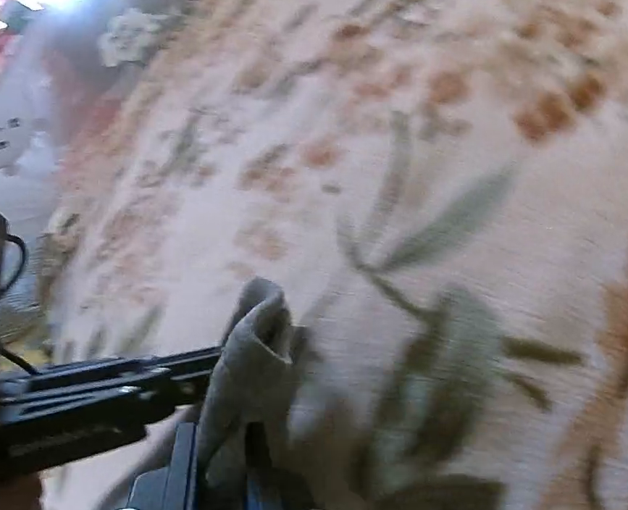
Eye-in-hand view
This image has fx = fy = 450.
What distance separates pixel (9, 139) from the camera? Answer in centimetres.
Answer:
Looking through the camera, pixel (9, 139) is about 132.5 centimeters away.
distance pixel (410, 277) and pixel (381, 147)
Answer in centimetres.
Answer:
The 3D distance between pixel (410, 277) and pixel (381, 147) comes to 10.0 centimeters.
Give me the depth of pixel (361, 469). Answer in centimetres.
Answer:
Looking through the camera, pixel (361, 469) is about 16.1 centimeters away.
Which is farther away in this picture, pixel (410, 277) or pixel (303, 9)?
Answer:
Comparing pixel (410, 277) with pixel (303, 9), the object at greater depth is pixel (303, 9).
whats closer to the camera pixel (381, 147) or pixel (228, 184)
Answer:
Weighing pixel (381, 147) against pixel (228, 184) for camera distance, the nearer is pixel (381, 147).
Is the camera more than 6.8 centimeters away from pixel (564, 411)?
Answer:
yes
